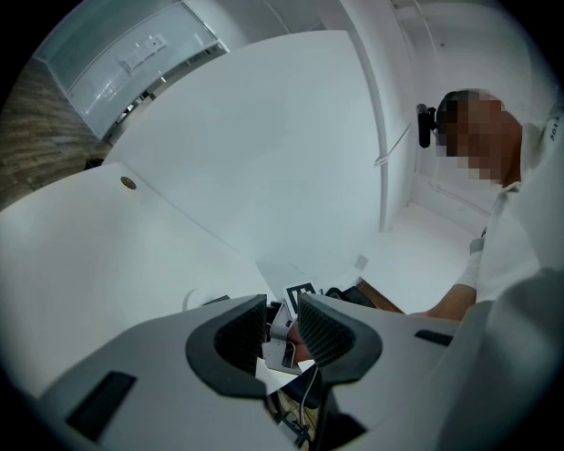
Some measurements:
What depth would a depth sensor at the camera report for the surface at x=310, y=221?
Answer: 94.3 cm
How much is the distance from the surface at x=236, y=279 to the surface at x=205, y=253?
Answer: 15.2 cm
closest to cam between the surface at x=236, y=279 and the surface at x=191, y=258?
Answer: the surface at x=191, y=258
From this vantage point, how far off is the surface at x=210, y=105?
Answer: 37.7 cm
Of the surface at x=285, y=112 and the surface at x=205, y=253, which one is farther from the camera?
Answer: the surface at x=285, y=112
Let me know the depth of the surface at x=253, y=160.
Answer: 56.9 cm
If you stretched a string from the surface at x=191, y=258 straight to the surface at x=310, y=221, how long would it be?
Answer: 75.4 cm
